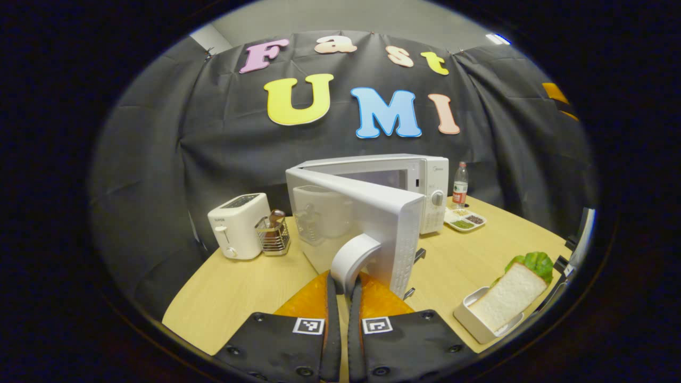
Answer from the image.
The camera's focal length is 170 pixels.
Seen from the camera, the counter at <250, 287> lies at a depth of 325 millimetres.
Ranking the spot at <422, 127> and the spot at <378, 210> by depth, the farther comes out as the spot at <422, 127>.
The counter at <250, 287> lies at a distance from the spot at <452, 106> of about 1437 millimetres.
